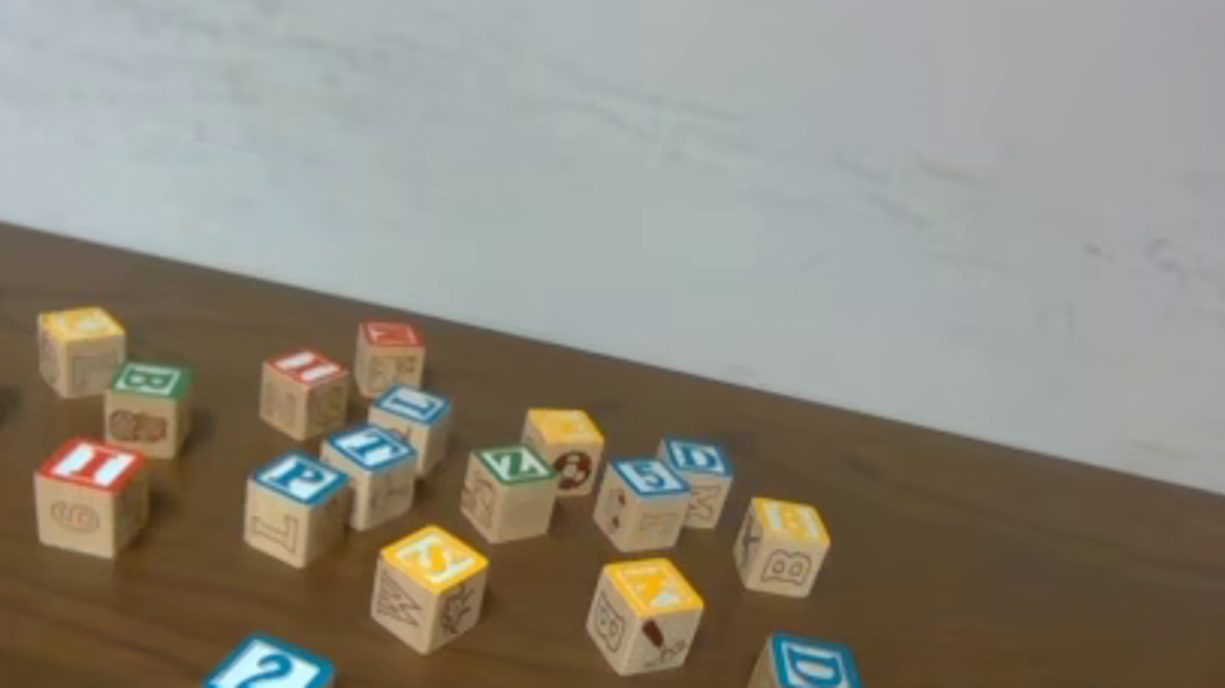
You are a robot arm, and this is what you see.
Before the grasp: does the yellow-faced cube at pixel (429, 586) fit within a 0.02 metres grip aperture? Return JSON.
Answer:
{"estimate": false}
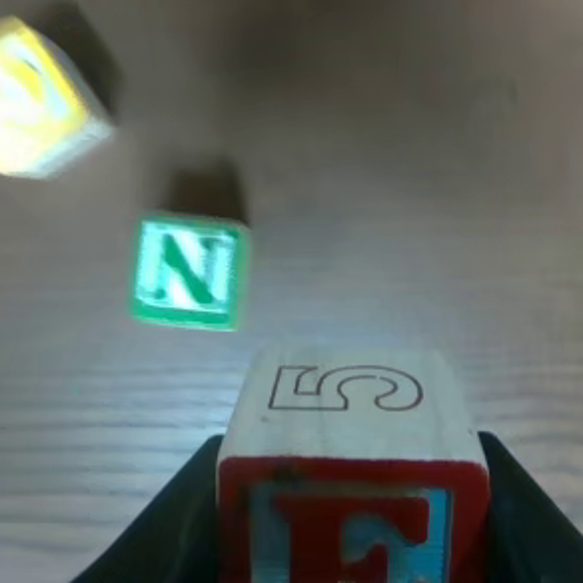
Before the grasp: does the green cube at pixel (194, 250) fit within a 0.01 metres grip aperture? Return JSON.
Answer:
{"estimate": false}
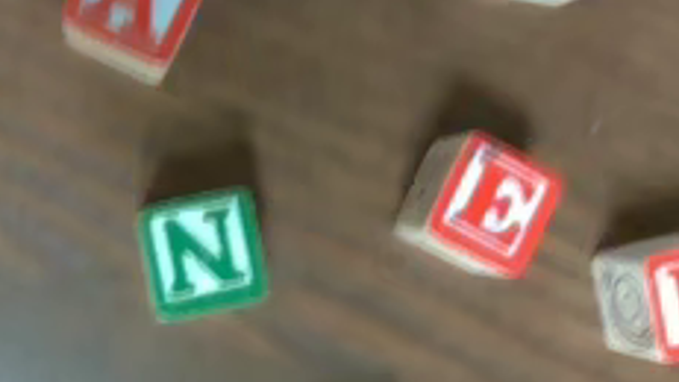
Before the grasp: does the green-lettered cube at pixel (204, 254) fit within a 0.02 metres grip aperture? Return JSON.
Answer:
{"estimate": false}
